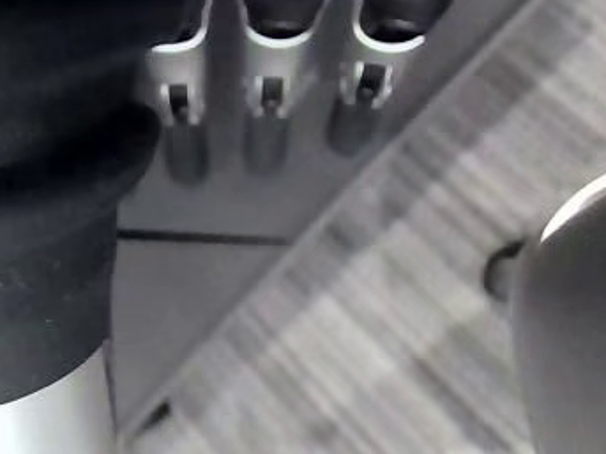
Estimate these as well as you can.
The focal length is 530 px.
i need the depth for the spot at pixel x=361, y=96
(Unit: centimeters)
It's about 13.3cm away.
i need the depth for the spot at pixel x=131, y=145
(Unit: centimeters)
It's about 5.9cm away.
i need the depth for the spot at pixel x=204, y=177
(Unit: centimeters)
It's about 16.7cm away.
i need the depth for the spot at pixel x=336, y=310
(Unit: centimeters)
It's about 56.1cm away.
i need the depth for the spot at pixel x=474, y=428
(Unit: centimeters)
It's about 51.9cm away.
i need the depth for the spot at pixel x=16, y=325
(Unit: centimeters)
It's about 6.0cm away.
